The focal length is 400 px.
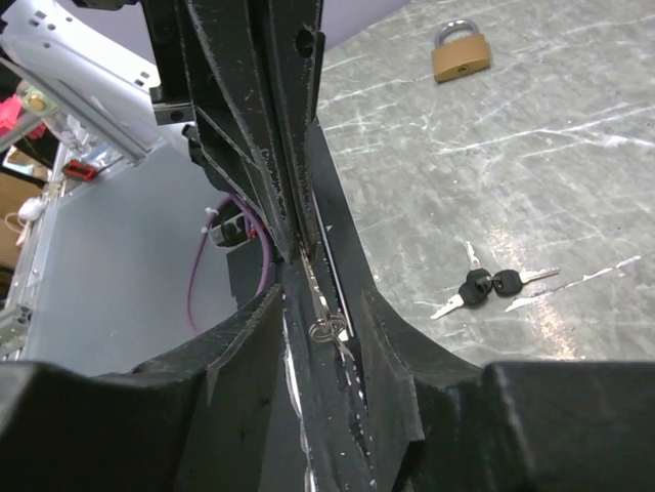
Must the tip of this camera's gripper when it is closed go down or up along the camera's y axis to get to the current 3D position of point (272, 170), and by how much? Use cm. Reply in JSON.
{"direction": "up", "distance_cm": 4.6}

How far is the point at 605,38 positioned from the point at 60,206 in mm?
915

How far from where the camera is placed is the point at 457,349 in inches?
13.61

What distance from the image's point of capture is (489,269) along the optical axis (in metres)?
0.367

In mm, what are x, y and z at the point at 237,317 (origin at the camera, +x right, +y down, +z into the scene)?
(-26, 20, 110)

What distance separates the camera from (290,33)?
5.57 inches

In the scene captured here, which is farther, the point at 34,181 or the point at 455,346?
the point at 34,181

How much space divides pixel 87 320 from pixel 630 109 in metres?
0.712

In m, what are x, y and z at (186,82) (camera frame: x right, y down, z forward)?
(-0.068, -0.074, 0.184)

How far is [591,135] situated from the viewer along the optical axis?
38.7 centimetres

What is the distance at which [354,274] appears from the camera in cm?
42.7

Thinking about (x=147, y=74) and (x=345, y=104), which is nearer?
(x=147, y=74)

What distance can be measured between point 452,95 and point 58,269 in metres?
0.675

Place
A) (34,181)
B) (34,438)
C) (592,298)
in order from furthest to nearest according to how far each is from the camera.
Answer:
(34,181)
(592,298)
(34,438)

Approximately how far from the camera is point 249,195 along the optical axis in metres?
0.176

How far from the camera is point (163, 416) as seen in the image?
49mm

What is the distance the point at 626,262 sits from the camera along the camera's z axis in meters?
0.322

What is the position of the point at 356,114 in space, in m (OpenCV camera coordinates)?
(0.030, -0.176, 0.547)

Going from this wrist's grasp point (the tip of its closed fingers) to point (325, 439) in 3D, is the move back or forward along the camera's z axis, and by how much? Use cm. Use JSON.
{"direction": "forward", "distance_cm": 20.4}

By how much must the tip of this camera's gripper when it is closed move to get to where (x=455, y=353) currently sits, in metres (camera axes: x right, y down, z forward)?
(0.109, 0.075, 0.195)

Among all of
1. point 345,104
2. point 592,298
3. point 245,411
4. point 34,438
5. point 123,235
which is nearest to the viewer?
point 34,438

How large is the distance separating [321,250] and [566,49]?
0.357 meters

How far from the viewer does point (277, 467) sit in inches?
14.01

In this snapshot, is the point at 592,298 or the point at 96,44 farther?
the point at 96,44

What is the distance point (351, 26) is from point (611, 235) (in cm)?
52.1

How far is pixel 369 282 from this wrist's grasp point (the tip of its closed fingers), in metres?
0.270

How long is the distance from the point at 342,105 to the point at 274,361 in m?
0.502
